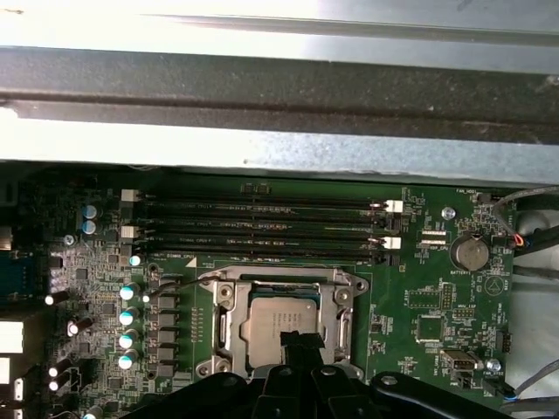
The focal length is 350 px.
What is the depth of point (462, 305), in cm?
21.4
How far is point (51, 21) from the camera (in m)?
0.223
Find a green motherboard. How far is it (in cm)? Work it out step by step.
Location: (419, 301)
Edge pixels: (73, 294), (510, 284)
Size in the image = sqrt((510 - 73)^2 + (294 - 284)^2) = 437 px
Physical size: about 26.9 cm
Depth = focal length * physical size / size in the image = 350 * 26.9 / 437 = 21.5 cm
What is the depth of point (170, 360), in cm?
20.7
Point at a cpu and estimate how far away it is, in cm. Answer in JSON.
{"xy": [281, 319], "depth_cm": 20.2}
